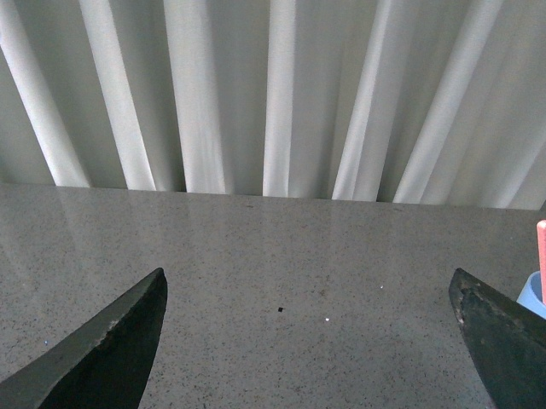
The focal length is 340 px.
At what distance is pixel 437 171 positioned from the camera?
24.62 inches

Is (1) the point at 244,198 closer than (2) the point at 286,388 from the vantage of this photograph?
No

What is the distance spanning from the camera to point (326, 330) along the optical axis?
40.2 cm

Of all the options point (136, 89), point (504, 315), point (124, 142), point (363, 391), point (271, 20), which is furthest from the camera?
point (124, 142)

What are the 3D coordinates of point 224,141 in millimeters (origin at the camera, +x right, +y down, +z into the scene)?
(-88, -125, 621)

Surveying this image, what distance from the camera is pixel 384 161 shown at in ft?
2.042

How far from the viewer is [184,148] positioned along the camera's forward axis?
0.635 m

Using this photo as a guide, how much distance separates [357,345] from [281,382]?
0.099 metres

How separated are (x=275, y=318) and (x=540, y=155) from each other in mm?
536

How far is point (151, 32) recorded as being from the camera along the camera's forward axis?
54.9 cm

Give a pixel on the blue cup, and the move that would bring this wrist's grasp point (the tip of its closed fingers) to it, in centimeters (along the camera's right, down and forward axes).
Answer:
[531, 300], offset (23.1, 6.3, 21.2)

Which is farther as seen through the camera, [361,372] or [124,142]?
[124,142]

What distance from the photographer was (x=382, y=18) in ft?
1.546

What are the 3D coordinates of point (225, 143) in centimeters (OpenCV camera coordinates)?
(-8.7, -12.1, 62.5)

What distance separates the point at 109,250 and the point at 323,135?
41.2 cm

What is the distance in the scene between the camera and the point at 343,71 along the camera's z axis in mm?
565

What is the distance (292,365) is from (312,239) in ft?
0.760

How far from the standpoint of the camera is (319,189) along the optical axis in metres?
0.693
